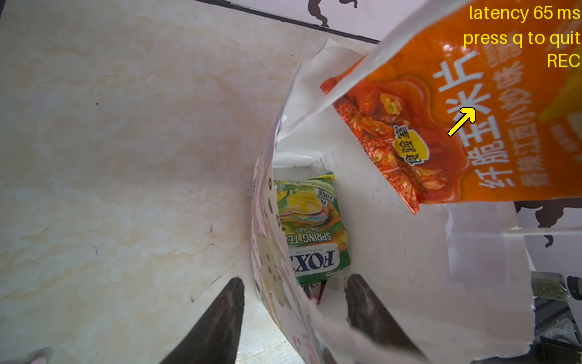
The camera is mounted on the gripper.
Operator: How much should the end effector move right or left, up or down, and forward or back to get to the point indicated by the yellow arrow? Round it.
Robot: Right by 9 cm; up by 7 cm; forward by 4 cm.
